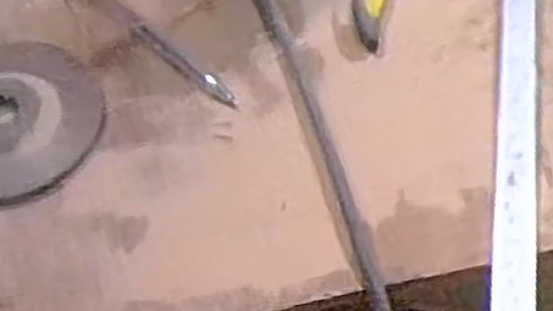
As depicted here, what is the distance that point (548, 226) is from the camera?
371 mm

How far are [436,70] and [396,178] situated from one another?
64 mm

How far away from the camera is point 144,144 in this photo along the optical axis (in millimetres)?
409

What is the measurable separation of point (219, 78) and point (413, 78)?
90 mm

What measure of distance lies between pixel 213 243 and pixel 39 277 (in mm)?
72

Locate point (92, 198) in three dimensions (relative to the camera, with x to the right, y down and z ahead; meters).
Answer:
(-0.080, 0.019, 0.394)

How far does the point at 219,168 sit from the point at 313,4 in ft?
0.330

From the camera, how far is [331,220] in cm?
37.8

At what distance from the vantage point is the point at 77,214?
389mm

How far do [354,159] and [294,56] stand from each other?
61 mm

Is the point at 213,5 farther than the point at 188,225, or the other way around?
the point at 213,5

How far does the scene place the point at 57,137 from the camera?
40.7 centimetres

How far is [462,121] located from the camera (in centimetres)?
40.6

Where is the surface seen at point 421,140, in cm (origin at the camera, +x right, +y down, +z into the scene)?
(6.5, -0.7, 40.0)

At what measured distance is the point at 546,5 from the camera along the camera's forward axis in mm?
433

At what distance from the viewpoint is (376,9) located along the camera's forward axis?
434 mm

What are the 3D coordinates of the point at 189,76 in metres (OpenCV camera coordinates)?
(-0.040, -0.037, 0.420)

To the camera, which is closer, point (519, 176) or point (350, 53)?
point (519, 176)

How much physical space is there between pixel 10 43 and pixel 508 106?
0.238m

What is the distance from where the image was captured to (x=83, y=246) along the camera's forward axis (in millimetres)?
381
